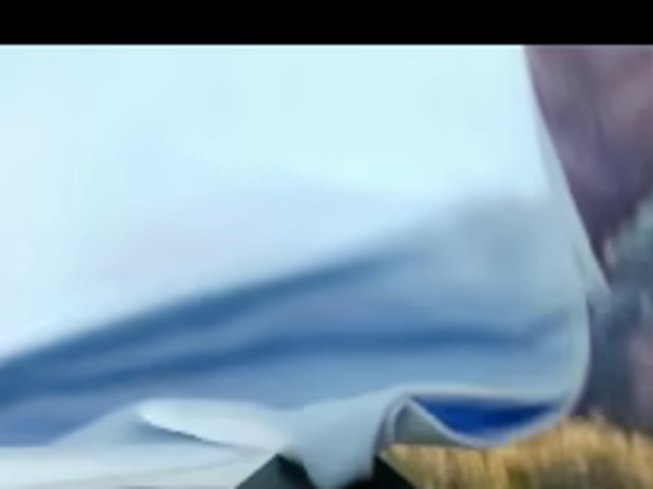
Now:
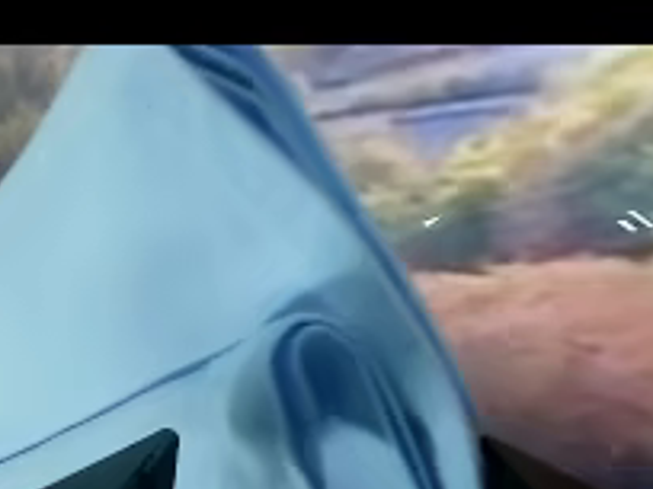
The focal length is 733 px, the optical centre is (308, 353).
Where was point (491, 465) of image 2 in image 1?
on the gripper
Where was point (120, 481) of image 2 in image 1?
on the gripper
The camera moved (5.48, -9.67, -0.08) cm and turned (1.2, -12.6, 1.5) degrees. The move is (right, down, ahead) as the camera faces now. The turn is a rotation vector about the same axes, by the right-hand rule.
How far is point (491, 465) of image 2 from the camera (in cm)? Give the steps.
In image 1: it moves with the camera, so can't triangulate
Depth by eye ~ 15.9 cm
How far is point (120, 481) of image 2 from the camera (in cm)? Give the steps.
In image 1: it moves with the camera, so can't triangulate
Depth by eye ~ 13.5 cm
